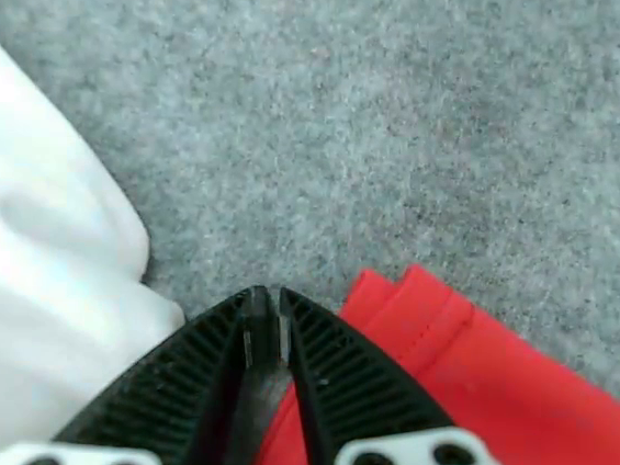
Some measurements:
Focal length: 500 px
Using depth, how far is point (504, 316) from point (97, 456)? roughly 0.124 m
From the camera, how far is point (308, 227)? The depth is 0.150 m.
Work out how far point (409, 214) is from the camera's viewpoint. 0.155 m, roughly.
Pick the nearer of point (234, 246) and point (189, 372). point (189, 372)
